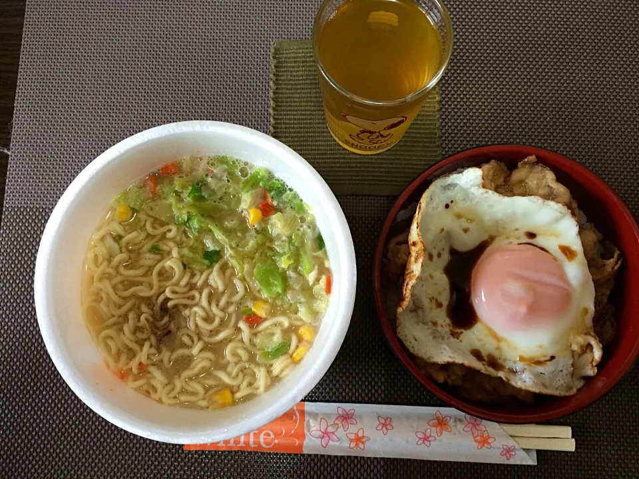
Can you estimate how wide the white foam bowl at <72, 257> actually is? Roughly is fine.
roughly 15 cm
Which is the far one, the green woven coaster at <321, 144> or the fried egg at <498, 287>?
the green woven coaster
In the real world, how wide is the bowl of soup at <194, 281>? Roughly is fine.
roughly 15 cm
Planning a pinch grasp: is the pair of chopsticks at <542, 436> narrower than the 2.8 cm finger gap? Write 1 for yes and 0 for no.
1
